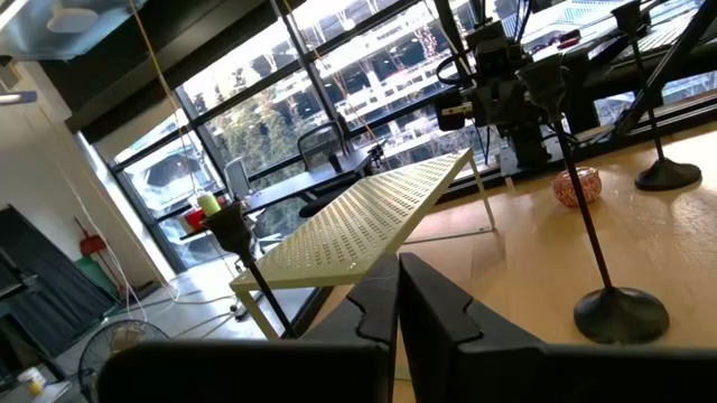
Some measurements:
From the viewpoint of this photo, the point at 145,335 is 80.8 in away.
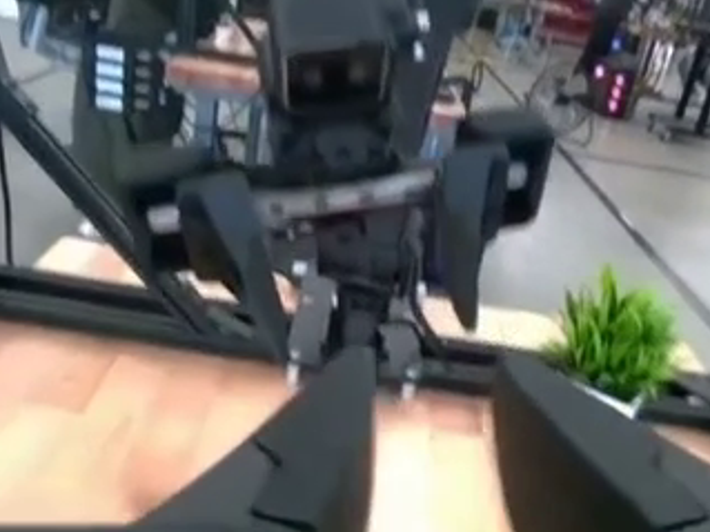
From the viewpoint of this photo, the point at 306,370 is 26.3 in away.
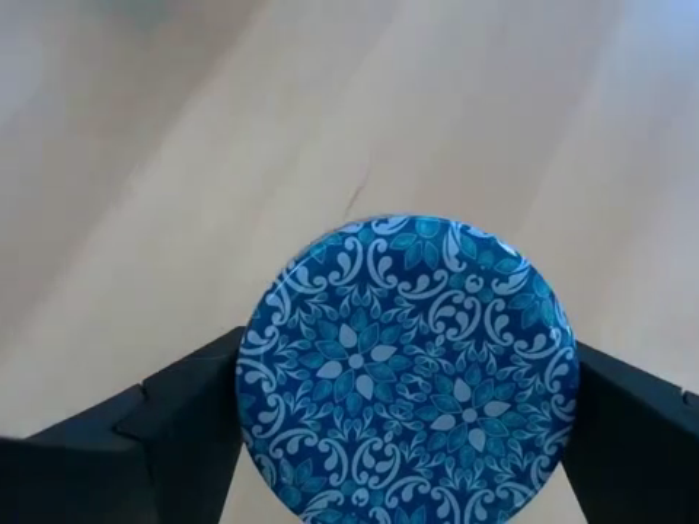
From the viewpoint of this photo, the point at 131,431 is 2.4 in away.
